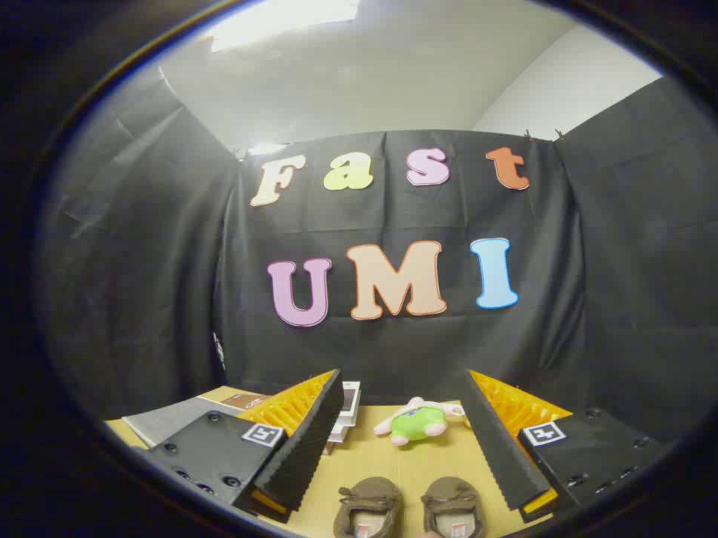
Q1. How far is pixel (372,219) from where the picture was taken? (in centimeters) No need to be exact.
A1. 103

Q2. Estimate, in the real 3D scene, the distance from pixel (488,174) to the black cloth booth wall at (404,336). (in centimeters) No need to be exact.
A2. 91

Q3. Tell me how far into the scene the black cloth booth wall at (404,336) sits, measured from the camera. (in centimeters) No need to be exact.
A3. 88

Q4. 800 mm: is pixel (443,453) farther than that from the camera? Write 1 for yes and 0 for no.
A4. 0

